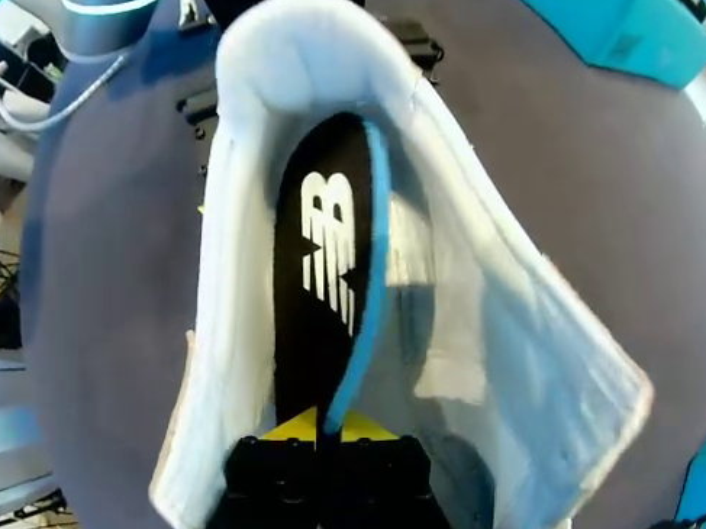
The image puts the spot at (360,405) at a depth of 14.5 cm.
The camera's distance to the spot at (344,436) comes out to 8.6 cm.
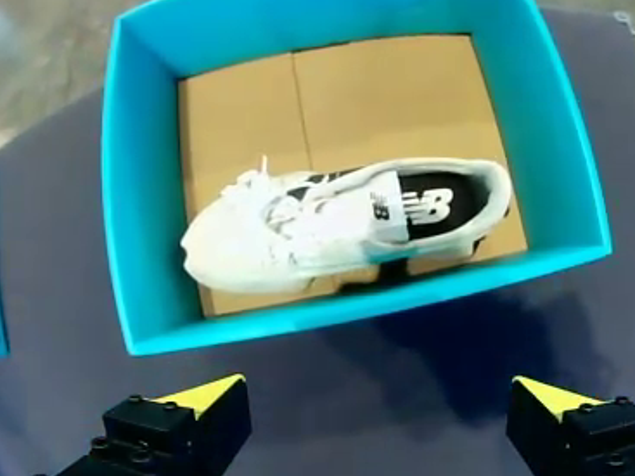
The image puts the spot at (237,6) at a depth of 29.3 cm.
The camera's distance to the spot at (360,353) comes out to 35.8 cm.
